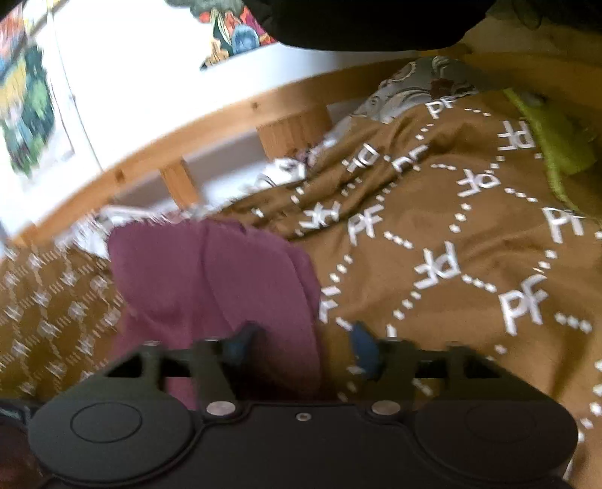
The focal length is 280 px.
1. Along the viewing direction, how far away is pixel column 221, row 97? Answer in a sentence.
In camera coordinates, pixel column 221, row 97 has a depth of 44 cm.
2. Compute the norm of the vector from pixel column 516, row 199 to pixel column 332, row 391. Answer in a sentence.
Measured point to point, pixel column 516, row 199 and pixel column 332, row 391 are 19 cm apart.
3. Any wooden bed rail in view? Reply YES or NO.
YES
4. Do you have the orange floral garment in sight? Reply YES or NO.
NO
